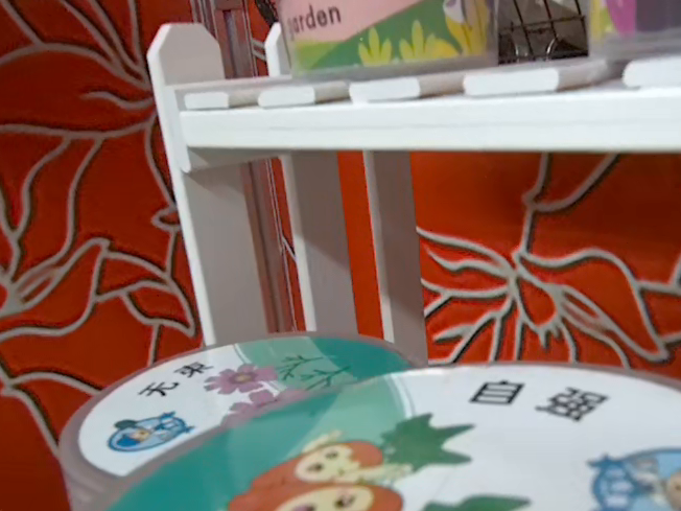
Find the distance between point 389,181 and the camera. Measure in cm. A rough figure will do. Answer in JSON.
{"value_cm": 28}
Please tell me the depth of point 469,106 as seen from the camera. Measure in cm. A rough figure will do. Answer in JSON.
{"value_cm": 13}
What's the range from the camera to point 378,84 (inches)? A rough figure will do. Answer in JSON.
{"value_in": 6}
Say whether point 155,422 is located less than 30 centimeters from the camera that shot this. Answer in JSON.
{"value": true}
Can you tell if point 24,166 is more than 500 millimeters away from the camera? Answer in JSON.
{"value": true}
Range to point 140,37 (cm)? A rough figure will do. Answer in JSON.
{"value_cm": 67}
